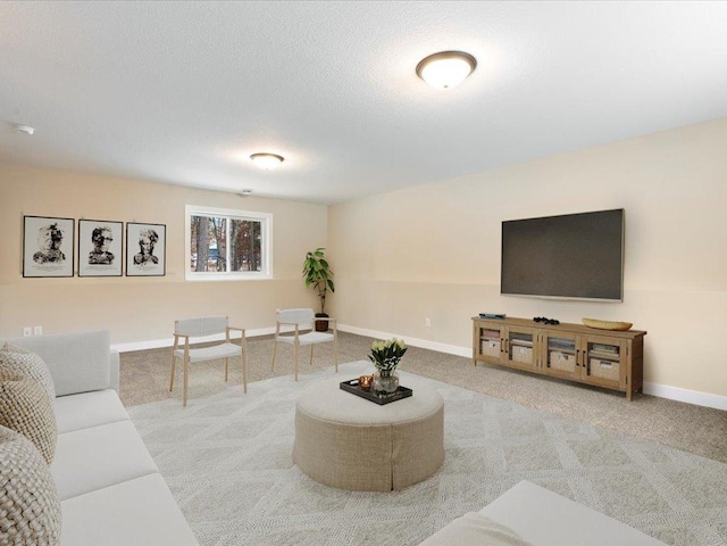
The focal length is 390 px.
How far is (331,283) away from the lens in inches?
307

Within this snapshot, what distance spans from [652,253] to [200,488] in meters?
4.30

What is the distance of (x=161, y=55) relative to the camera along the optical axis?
2.43m

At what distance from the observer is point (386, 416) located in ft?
7.04

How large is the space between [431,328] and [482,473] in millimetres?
3722

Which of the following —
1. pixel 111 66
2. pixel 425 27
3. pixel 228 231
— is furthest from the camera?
pixel 228 231

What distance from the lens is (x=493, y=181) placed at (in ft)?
17.0

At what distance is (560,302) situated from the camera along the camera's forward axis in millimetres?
4492

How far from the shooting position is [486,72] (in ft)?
8.61

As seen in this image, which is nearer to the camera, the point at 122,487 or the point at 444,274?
the point at 122,487

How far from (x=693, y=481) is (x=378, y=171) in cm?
430

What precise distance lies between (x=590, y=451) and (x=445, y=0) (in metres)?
2.84

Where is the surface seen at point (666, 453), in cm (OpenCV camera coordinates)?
(198, 118, 255)

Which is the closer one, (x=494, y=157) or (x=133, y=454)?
(x=133, y=454)

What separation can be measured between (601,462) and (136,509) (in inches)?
100

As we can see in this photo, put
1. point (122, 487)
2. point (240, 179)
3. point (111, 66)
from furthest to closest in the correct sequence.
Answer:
1. point (240, 179)
2. point (111, 66)
3. point (122, 487)

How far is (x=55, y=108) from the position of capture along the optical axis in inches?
127

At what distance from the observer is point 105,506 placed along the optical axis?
1.31m

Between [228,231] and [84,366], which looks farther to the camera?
[228,231]

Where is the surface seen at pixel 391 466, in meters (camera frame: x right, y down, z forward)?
(0.15, 1.04, 2.10)

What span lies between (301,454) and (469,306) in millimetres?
3709

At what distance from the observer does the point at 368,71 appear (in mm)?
2619

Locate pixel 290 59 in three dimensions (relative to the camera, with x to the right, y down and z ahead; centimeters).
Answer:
(-47, -135, 248)
